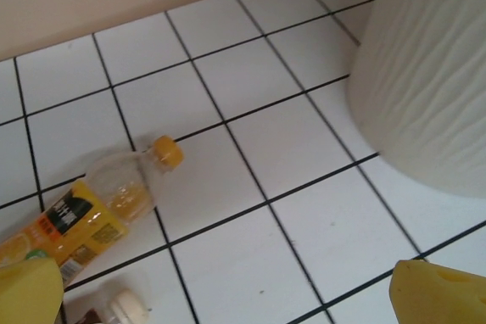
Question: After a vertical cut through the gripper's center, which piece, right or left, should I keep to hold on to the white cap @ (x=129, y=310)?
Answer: left

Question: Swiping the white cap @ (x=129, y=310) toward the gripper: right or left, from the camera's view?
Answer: right

